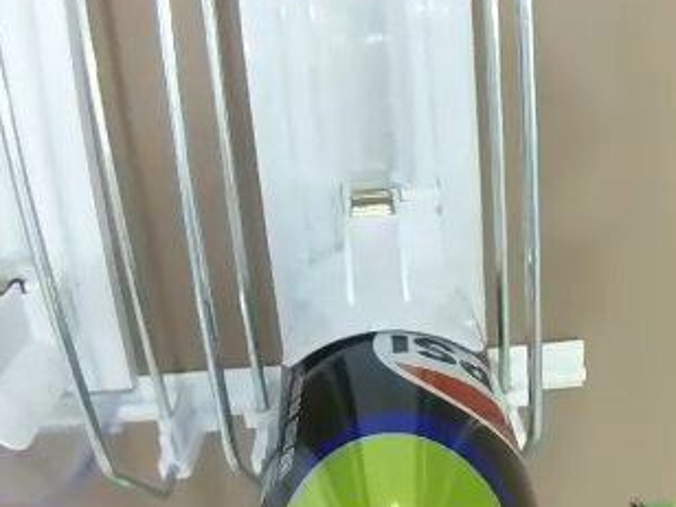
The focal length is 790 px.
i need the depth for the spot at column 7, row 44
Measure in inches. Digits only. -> 8.8
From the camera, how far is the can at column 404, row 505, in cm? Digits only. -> 12.0
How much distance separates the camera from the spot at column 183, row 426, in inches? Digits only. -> 10.2
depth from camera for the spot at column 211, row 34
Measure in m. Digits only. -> 0.225
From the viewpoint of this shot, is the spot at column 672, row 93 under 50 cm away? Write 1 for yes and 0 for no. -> 1
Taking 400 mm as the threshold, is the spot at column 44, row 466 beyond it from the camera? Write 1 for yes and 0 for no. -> 0
